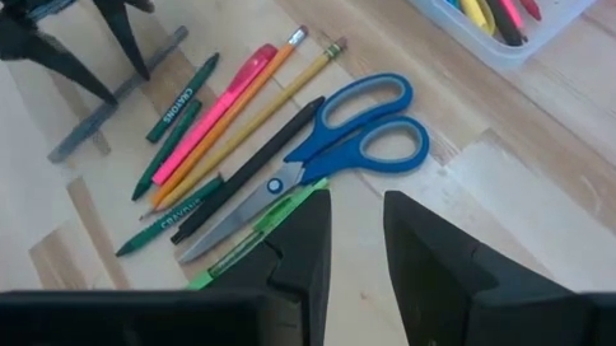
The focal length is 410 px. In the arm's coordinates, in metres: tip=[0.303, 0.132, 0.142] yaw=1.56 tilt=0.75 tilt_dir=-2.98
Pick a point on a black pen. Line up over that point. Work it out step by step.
Black pen: pixel (253, 163)
Going straight down, the gripper lands at: (375, 260)
Error right in the picture ≈ -0.082 m
Error up in the picture ≈ 0.066 m
Picture right, in the arm's axes = (cos(yaw), sin(yaw)) = (cos(1.56), sin(1.56)) = (0.011, 1.000)
Picture up, in the arm's axes = (-sin(yaw), cos(yaw)) = (-1.000, 0.011)
Move = error right × picture right + error up × picture up = -0.082 × (0.011, 1.000) + 0.066 × (-1.000, 0.011) = (-0.067, -0.081) m
Goal = tip + move = (0.303, 0.132) + (-0.067, -0.081) = (0.236, 0.051) m
Distance to move = √((-0.067)² + (-0.081)²) = 0.105 m
Lined up to begin with (within 0.02 m)? 0.105 ≥ 0.02, so no
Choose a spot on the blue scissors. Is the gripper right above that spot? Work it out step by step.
Blue scissors: pixel (330, 152)
Going straight down, the gripper lands at: (375, 260)
Error right in the picture ≈ -0.028 m
Error up in the picture ≈ 0.071 m
Picture right, in the arm's axes = (cos(yaw), sin(yaw)) = (cos(1.56), sin(1.56)) = (0.011, 1.000)
Picture up, in the arm's axes = (-sin(yaw), cos(yaw)) = (-1.000, 0.011)
Move = error right × picture right + error up × picture up = -0.028 × (0.011, 1.000) + 0.071 × (-1.000, 0.011) = (-0.071, -0.027) m
Goal = tip + move = (0.303, 0.132) + (-0.071, -0.027) = (0.232, 0.105) m
Distance to move = √((-0.071)² + (-0.027)²) = 0.076 m
Lined up (within 0.02 m)? 0.076 ≥ 0.02, so no
